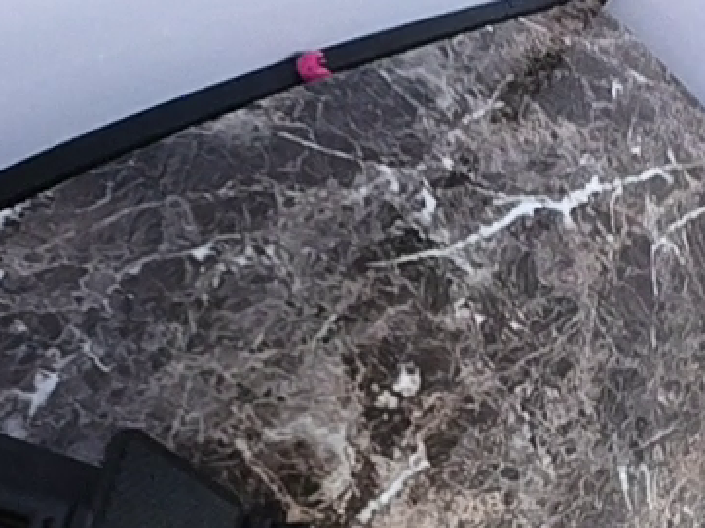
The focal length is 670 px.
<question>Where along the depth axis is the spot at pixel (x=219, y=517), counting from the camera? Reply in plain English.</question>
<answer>20.6 cm or so.</answer>
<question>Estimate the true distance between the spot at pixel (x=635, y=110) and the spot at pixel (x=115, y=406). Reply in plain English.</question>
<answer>Somewhere around 44.7 cm.</answer>
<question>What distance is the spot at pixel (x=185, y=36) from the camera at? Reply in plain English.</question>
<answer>33.1 cm, roughly.</answer>
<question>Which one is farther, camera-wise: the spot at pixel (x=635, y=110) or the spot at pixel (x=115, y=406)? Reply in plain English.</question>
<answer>The spot at pixel (x=635, y=110) is farther.</answer>
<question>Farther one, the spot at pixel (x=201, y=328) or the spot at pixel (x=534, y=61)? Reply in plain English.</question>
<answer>The spot at pixel (x=534, y=61) is the farther one.</answer>
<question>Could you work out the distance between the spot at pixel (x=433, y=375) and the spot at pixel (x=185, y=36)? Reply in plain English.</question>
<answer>21.3 cm or so.</answer>
